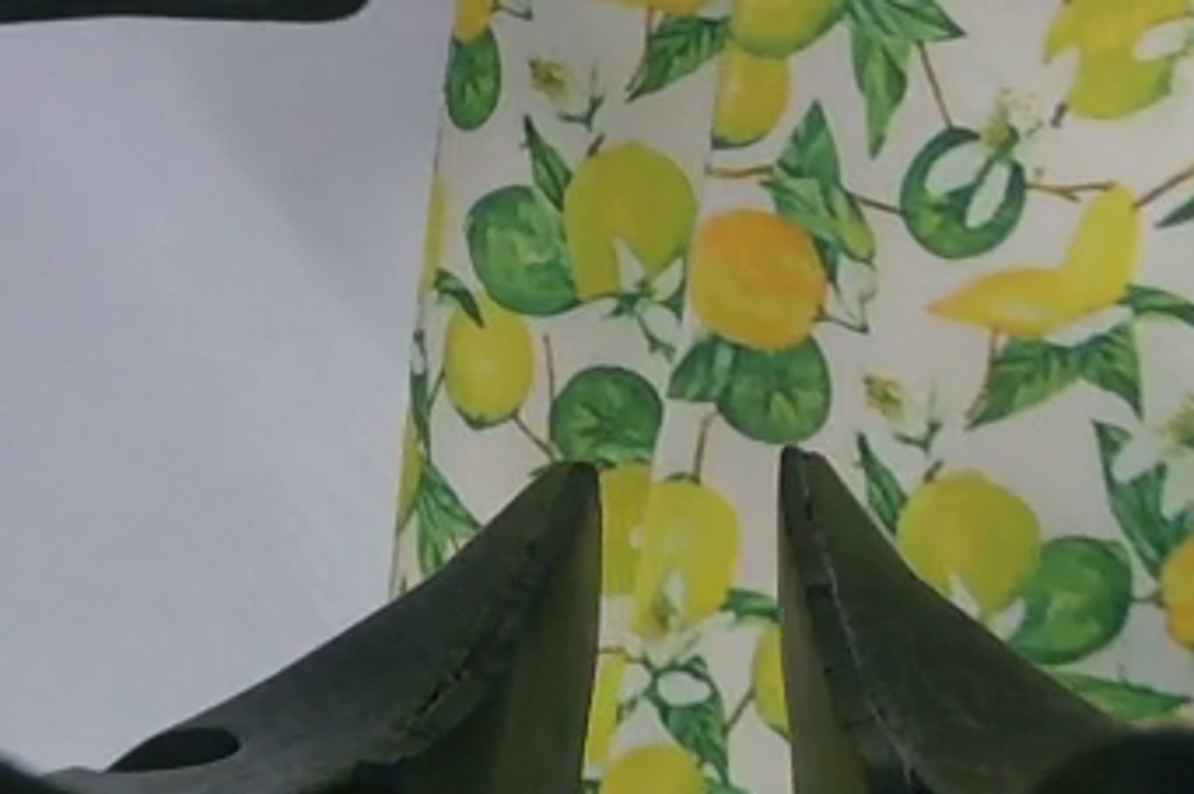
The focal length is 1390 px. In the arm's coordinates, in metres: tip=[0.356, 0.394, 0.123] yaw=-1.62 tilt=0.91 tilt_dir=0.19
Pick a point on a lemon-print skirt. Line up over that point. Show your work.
Lemon-print skirt: at (1153, 12)
Going straight down, the gripper lands at: (834, 432)
Gap right in the picture ≈ 0.048 m
Gap up in the picture ≈ 0.060 m
Picture right, in the arm's axes = (cos(yaw), sin(yaw)) = (cos(-1.62), sin(-1.62)) = (-0.049, -0.999)
Picture up, in the arm's axes = (-sin(yaw), cos(yaw)) = (0.999, -0.049)
Move = gap right × picture right + gap up × picture up = 0.048 × (-0.049, -0.999) + 0.060 × (0.999, -0.049) = (0.058, -0.051) m
Target = tip + move = (0.356, 0.394) + (0.058, -0.051) = (0.414, 0.343) m
Distance to move = √(0.058² + (-0.051)²) = 0.077 m
Lined up before the move (within 0.02 m)? 0.077 ≥ 0.02, so no
